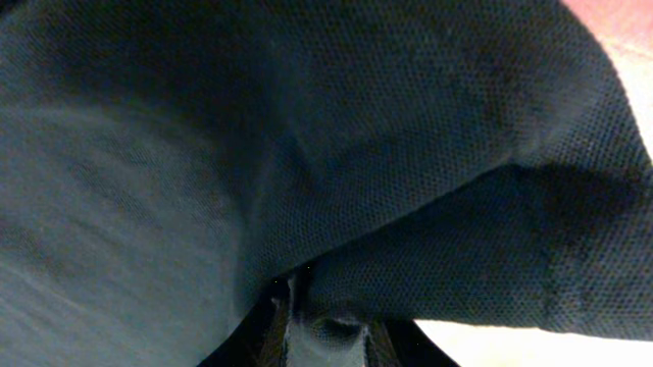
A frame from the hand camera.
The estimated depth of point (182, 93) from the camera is 8 centimeters.
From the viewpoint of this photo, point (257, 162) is 8 centimeters away.
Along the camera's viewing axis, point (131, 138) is 9 centimeters out.
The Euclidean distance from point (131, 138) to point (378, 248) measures 7 centimeters.
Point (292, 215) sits 8 centimeters from the camera.
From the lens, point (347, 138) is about 7 centimeters away.
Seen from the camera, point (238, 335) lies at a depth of 6 centimeters.
